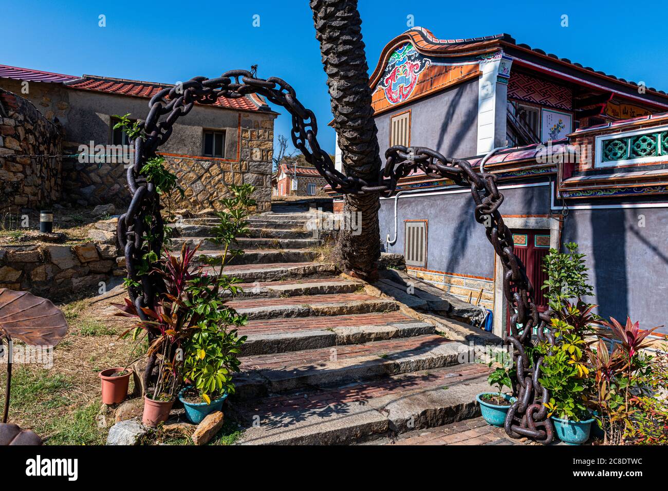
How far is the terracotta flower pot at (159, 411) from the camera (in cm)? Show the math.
Edges: (157, 399), (153, 427)
Actual size ≈ 22.4 cm
Size in the image = √((157 − 153)² + (427 − 399)²) = 28 px
Focal length ≈ 420 px
Depth = focal length × actual size / size in the image = 420 × 22.4 / 28 = 336.0 cm
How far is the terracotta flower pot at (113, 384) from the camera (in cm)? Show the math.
Edges: (115, 367), (115, 404)
Actual size ≈ 33.2 cm
Size in the image = 404 − 367 = 37 px
Depth = focal length × actual size / size in the image = 420 × 33.2 / 37 = 376.9 cm
